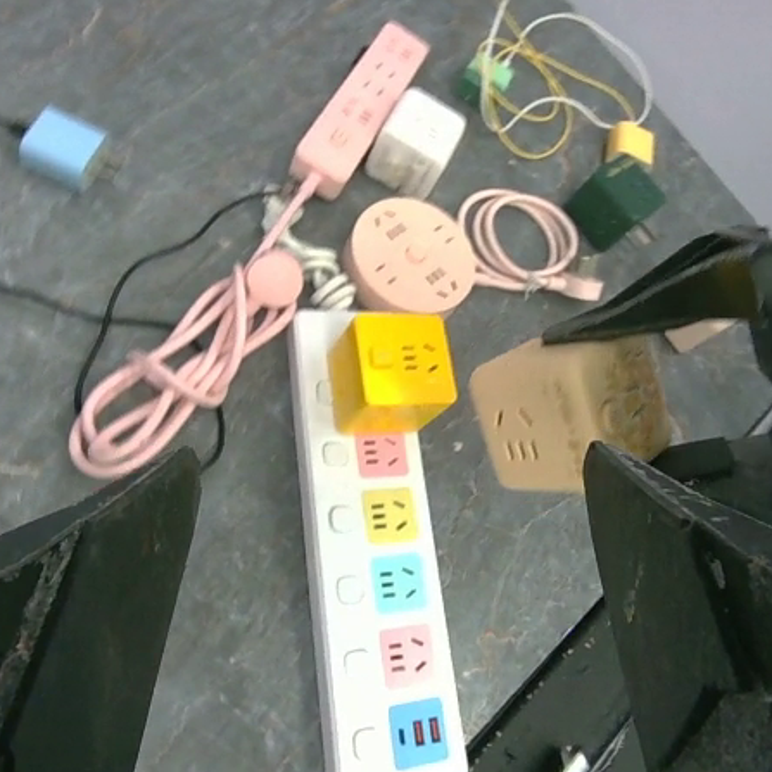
Operator: If this photo were flipped top-to-bottom, which side of the yellow cube @ (391, 363) would the round pink socket be on: left or right?
[1] right
[2] left
Robot: 2
Operator: Moving from the yellow cube @ (391, 363) to the round pink socket, does the horizontal pixel coordinate increase?
[1] no
[2] yes
Robot: 1
Operator: If this scene were split into depth-ordered layers for compositing, would the layer for the beige cube plug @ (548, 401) sit below the layer for the yellow cube @ (391, 363)?
[1] yes
[2] no
Robot: 2
Operator: If this photo were cut into a left photo and a right photo, which one, left or right, would the beige cube plug mostly be missing from?
[1] right
[2] left
Robot: 2
Operator: Suppose the beige cube plug and a cup placed at the exact middle of the image trade positions. Which way does the beige cube plug travel, left or right?
[1] left
[2] right
Robot: 1
Operator: Suppose someone insists the round pink socket is not farther from the camera than the beige cube plug. Are they wrong or right?
[1] right
[2] wrong
Robot: 2
